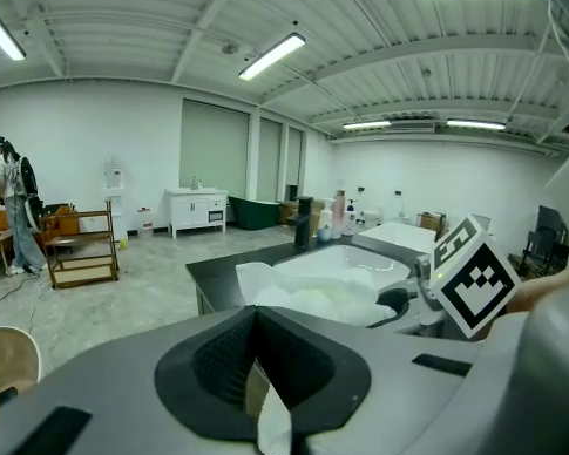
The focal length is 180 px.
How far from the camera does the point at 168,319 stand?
42.28 inches

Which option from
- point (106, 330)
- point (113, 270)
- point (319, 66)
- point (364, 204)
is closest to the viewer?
point (106, 330)

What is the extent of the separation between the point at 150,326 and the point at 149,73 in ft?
11.676

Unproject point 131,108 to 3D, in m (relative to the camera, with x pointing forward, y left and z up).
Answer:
(1.898, 2.417, 1.982)

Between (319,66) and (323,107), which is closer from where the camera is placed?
(319,66)

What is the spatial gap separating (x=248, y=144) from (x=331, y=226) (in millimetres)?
3740

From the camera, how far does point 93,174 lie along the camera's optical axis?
1735 millimetres

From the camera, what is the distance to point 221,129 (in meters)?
3.268

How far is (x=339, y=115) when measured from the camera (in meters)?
3.961

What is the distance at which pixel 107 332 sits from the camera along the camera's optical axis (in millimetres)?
758

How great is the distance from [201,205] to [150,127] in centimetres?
166.2

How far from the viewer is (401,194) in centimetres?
462.7

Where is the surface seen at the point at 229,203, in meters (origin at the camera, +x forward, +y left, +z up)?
(3.477, 1.116, 0.494)

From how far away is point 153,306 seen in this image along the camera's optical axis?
1.141m

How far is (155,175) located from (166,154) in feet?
1.390

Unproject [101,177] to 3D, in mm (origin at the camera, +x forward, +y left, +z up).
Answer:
(1846, 2836, 785)

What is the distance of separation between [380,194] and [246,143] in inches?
158.50

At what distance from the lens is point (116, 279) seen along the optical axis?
1286mm

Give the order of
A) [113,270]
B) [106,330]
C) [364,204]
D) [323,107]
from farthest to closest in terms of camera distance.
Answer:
[364,204] > [323,107] > [113,270] > [106,330]

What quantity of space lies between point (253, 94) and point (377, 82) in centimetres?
242.5

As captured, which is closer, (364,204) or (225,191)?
(225,191)

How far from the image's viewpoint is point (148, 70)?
174.2 cm

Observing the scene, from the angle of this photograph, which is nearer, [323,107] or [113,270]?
[113,270]
